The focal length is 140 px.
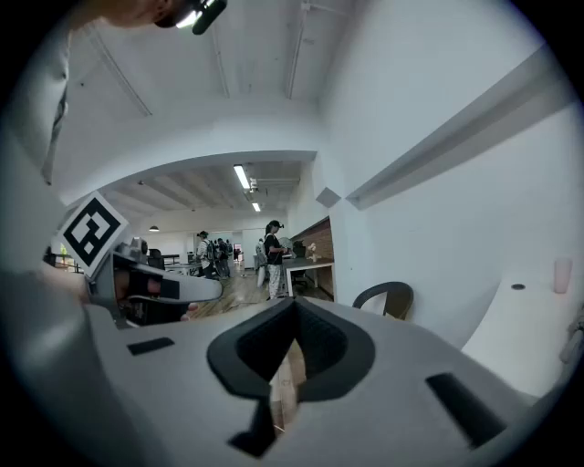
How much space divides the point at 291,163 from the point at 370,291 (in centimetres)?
322.1

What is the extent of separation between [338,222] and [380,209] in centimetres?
49.3

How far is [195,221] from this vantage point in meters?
5.179

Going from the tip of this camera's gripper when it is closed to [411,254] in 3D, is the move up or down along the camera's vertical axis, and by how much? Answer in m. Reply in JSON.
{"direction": "down", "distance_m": 0.105}

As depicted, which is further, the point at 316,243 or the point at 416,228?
the point at 316,243

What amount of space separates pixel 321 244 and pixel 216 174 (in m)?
3.667

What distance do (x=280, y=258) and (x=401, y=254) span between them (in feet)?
6.280

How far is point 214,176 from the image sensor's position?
3794 mm

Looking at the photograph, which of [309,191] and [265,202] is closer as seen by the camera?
[309,191]

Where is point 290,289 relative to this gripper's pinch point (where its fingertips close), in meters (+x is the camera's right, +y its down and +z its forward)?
(-0.037, 0.796, 1.784)

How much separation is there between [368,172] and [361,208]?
1.487 feet

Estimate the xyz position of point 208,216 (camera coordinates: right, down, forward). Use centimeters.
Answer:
(-364.0, -61.1, 530.5)

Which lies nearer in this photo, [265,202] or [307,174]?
[307,174]

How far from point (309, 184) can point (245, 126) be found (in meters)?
1.628

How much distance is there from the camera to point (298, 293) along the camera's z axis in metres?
2.790

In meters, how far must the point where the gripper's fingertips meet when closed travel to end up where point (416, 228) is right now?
1.016

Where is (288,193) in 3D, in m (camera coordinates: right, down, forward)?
(-0.183, -1.390, 5.026)

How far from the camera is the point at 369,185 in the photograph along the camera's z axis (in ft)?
3.438

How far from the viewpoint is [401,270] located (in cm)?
84.6

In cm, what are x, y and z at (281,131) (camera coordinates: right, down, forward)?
(-14.9, -121.5, 146.4)

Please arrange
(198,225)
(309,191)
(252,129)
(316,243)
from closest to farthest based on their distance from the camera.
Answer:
(252,129), (309,191), (316,243), (198,225)

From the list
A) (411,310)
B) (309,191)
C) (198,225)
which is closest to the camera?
(411,310)

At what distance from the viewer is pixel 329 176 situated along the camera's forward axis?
137.7 centimetres

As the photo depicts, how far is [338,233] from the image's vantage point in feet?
4.992

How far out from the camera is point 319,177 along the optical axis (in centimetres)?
152.0

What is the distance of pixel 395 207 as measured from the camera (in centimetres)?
88.7

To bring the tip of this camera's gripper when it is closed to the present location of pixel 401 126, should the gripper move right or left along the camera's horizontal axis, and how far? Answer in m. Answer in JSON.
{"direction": "right", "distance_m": 0.627}
